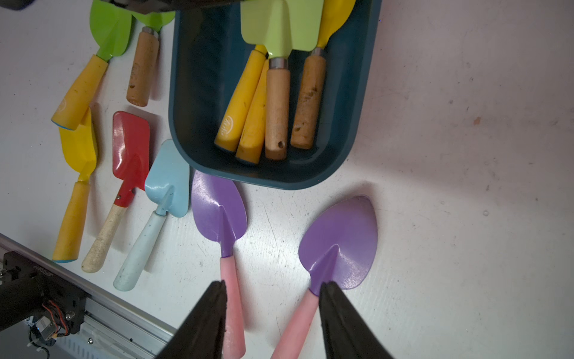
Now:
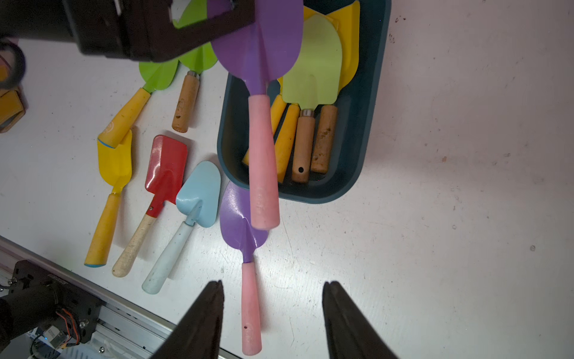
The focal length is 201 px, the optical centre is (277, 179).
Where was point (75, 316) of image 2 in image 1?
[62, 308]
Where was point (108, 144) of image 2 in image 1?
[64, 126]
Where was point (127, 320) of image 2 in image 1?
[112, 313]
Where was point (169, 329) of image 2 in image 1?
[153, 324]
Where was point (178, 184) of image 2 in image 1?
[146, 169]
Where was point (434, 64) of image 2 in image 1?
out of view
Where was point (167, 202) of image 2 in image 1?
[137, 189]
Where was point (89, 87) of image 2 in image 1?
[44, 61]
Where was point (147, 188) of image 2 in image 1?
[115, 174]
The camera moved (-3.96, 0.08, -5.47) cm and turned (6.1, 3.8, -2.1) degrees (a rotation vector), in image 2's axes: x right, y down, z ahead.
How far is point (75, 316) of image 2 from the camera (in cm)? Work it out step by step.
Same point in image 1: (62, 308)
Lens distortion: small, but non-square pixels can throw off triangulation
Depth ≈ 33.5 cm
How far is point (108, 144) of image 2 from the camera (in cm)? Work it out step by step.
Same point in image 1: (64, 126)
Lens distortion: small
Corrected for the turn = (64, 126) rotated by (-6.1, -3.8, 2.1) degrees = (41, 137)
Shift in x = 41 - 108 = -67 px
Pixels from centre = 41 - 277 = -236 px
Depth = (focal length × move right - pixels from centre × move ahead) / shift = (201 × (-3.96) - (-236) × (-5.47)) / (-67) = (-795.96 - 1290.92) / (-67) = -2086.88 / (-67) = 31.1 cm
